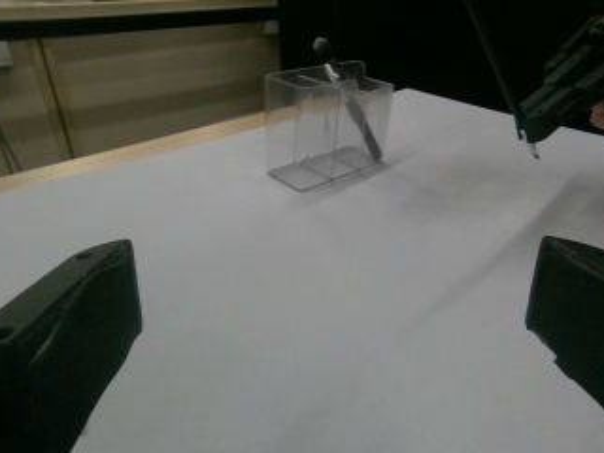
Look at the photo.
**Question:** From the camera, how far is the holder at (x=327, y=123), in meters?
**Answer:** Somewhere near 0.380 meters.

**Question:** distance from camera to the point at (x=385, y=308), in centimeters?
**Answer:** Roughly 26.9 centimeters.

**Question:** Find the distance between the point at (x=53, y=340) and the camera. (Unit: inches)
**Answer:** Roughly 2.4 inches.

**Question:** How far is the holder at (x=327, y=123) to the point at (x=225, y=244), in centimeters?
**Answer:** Around 14.9 centimeters, point to point.

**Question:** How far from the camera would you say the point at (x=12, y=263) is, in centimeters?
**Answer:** Approximately 29.2 centimeters.

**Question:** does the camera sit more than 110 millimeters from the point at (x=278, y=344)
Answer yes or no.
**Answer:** Yes.

